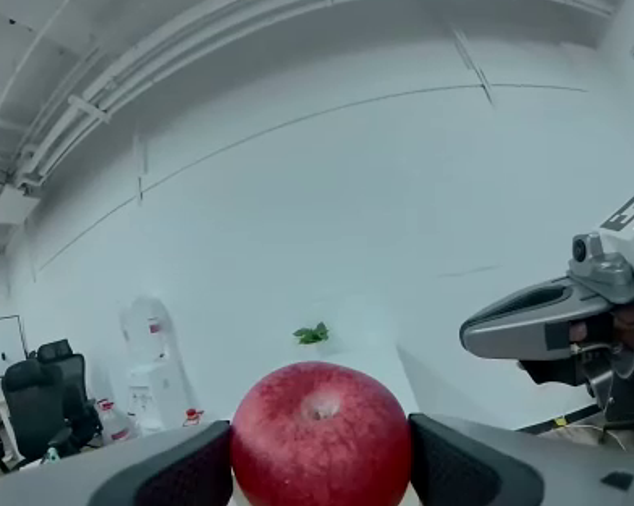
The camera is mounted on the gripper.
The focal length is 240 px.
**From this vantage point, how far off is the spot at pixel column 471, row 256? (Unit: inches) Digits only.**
46.4

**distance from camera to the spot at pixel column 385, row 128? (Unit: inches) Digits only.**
53.7

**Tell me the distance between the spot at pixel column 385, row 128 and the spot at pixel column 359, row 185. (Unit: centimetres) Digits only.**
38.2

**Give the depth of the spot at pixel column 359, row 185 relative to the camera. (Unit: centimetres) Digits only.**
135.9

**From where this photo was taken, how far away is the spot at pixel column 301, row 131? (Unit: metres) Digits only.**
1.482

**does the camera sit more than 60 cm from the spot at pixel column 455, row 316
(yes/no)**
yes

